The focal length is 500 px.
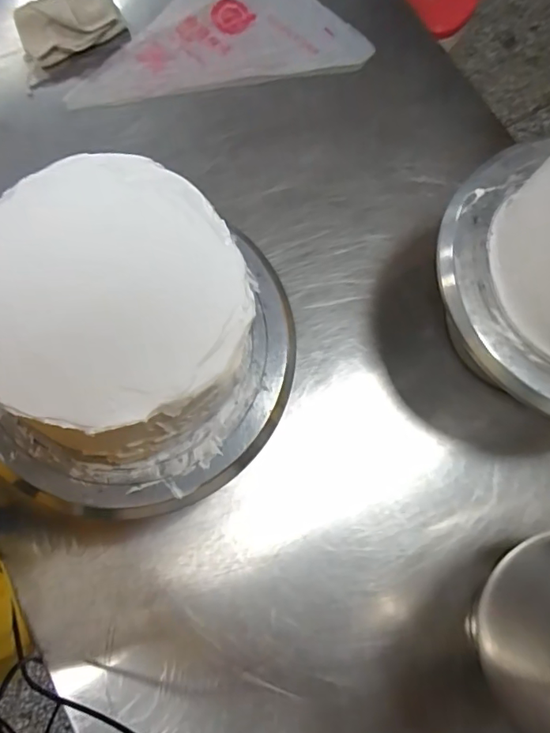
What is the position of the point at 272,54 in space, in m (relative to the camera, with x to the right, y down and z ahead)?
(-0.006, -0.414, 0.706)

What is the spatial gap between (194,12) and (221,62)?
8.3cm

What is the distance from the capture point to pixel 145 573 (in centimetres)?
50.5

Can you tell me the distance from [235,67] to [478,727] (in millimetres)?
829

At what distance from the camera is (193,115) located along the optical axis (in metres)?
0.666

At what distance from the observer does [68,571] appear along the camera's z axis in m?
0.497

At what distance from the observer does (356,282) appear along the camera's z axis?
24.68 inches

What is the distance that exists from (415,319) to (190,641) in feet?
1.450

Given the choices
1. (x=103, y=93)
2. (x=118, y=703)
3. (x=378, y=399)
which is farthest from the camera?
(x=103, y=93)

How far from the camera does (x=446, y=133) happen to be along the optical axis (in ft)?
2.288

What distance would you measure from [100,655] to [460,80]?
0.816 metres

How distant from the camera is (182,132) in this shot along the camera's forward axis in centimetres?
64.9

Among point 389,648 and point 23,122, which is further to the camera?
point 23,122

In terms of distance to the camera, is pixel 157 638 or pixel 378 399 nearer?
pixel 157 638

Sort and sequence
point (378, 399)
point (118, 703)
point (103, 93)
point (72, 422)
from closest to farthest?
point (72, 422)
point (118, 703)
point (378, 399)
point (103, 93)

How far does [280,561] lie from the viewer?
0.528 meters

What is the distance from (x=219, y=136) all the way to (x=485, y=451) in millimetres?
504

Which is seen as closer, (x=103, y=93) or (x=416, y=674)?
(x=416, y=674)

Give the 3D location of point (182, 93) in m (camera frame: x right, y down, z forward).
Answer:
(-0.124, -0.355, 0.679)

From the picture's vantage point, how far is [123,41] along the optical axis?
0.684m

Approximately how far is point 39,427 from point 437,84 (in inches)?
26.14

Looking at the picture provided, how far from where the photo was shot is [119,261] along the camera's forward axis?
34.6 cm

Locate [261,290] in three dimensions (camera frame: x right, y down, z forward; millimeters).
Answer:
(-14, -69, 469)
